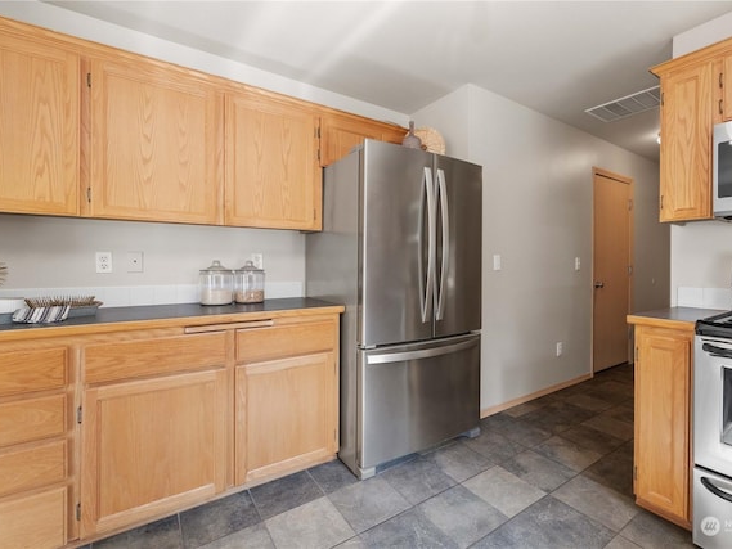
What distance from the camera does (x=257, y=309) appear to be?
205 centimetres

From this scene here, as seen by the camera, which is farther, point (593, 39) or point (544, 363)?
point (544, 363)

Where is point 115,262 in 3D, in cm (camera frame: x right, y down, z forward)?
(-143, -7, 212)

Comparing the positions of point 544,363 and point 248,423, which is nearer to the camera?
point 248,423

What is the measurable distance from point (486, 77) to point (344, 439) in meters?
2.70

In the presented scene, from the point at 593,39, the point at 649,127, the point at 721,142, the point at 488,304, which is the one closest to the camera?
the point at 721,142

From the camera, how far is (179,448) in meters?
1.76

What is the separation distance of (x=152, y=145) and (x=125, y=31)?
0.80 metres

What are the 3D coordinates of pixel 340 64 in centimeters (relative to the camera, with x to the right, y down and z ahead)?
(-17, -144, 246)

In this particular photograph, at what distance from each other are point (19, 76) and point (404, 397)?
242cm

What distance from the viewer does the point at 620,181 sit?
3985mm

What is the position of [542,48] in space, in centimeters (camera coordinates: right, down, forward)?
(113, -144, 220)

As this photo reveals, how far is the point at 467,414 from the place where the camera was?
7.81 feet

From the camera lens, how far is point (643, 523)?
1.58 m

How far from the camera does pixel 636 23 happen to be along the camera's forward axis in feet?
6.32

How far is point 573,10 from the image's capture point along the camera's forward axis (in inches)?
72.8

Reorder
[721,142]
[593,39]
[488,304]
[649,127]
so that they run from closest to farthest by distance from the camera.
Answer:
[721,142] < [593,39] < [488,304] < [649,127]

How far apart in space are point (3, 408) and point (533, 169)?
3658mm

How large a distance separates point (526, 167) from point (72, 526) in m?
3.66

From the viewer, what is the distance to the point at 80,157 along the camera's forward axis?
5.81ft

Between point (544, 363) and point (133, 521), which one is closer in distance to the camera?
point (133, 521)

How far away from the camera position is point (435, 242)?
2190 millimetres

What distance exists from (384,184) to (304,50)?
1089mm
